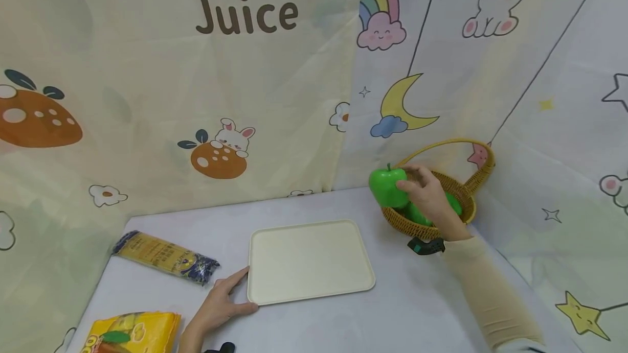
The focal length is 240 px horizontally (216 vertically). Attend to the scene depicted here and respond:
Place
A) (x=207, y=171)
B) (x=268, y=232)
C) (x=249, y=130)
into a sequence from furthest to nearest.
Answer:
(x=268, y=232) > (x=207, y=171) > (x=249, y=130)

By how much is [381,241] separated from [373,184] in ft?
0.878

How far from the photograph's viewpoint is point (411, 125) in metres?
0.654

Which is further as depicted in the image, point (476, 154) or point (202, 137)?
point (476, 154)

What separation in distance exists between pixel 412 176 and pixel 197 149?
49.0cm

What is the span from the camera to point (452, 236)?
0.433 m

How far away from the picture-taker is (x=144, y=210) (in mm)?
703

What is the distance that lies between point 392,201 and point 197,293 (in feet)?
1.638

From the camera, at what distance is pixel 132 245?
618 millimetres

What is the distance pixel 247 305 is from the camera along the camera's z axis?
508mm

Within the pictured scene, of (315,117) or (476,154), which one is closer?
(315,117)

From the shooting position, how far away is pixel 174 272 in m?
0.569

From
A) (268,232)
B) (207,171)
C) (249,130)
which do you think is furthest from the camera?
(268,232)

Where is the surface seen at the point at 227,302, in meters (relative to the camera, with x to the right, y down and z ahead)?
(-0.177, 0.288, 0.486)

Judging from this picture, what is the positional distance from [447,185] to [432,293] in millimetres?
359

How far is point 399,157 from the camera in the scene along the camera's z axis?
70.9 cm

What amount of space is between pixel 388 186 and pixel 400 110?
277 mm

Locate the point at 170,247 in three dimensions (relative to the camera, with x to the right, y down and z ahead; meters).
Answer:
(-0.369, 0.203, 0.609)

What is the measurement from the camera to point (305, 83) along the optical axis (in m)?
0.492

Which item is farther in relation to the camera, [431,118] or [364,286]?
[431,118]

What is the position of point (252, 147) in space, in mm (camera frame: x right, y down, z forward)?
(-145, -76, 567)

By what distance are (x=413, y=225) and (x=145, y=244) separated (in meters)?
0.700

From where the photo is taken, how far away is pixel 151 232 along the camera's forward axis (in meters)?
0.683
